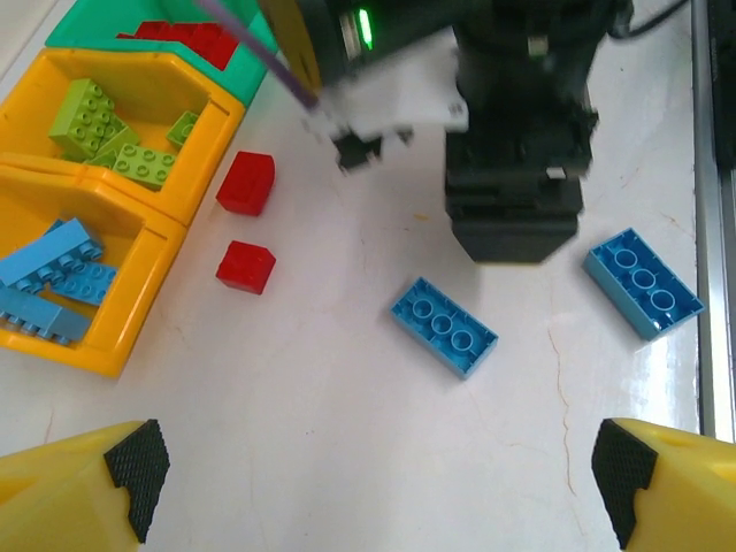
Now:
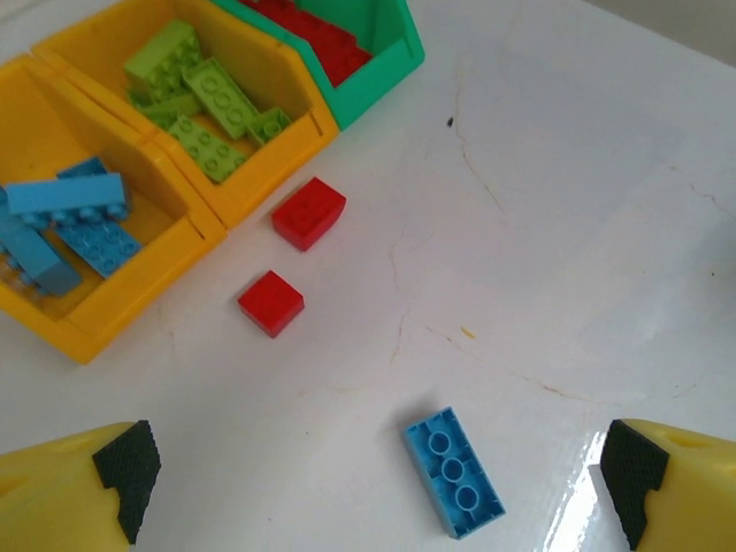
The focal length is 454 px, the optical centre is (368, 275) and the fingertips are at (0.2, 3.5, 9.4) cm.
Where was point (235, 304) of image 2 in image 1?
[217, 281]
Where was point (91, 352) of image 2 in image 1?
[115, 364]
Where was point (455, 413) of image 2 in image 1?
[427, 279]
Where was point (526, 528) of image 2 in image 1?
[527, 341]
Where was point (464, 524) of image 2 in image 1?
[467, 362]
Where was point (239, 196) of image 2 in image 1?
[180, 191]
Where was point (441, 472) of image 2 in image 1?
[433, 331]
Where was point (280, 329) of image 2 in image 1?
[262, 285]
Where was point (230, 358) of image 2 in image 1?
[232, 325]
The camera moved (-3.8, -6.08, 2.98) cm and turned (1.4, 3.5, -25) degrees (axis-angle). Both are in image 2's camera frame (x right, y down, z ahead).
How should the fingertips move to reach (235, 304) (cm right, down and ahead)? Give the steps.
In image 1: (217, 281)
Lens distortion: small
With the camera's turn undone = (217, 281) rotated by (-1.4, -3.5, 25) degrees = (196, 220)
Disparity in y = 220 - 304 = -84 px
Pixels from centre = 220 - 275 = -55 px
Depth = (focal length * move down - pixels from centre * move ahead) / disparity = (454 * (-6.08) - (-55) * 2.98) / (-84) = (-2760.32 - (-163.9)) / (-84) = -2596.42 / (-84) = 30.9 cm
Right of the camera = (x - centre x) * depth / focal length = (235 - 368) * 30.9 / 454 = -9.1 cm
Down from the camera = (y - centre y) * depth / focal length = (304 - 275) * 30.9 / 454 = 2.0 cm
Offset = (right, down, depth) - fingertips = (-9.1, 2.0, 30.9) - (0.2, 3.5, 9.4) = (-9.3, -1.5, 21.5) cm
Between the fingers? no
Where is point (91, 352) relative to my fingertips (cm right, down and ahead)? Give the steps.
In image 1: (115, 364)
Lens distortion: small
With the camera's turn undone = (115, 364) rotated by (-1.4, -3.5, 25) degrees = (60, 253)
Disparity in y = 253 - 352 = -99 px
Pixels from centre = 253 - 275 = -22 px
Depth = (focal length * move down - pixels from centre * move ahead) / disparity = (454 * (-6.08) - (-22) * 2.98) / (-99) = (-2760.32 - (-65.56)) / (-99) = -2694.76 / (-99) = 27.2 cm
Right of the camera: about -16.8 cm
Down from the camera: about 4.7 cm
Offset = (right, down, depth) - fingertips = (-16.8, 4.7, 27.2) - (0.2, 3.5, 9.4) = (-17.0, 1.2, 17.8) cm
Between the fingers? no
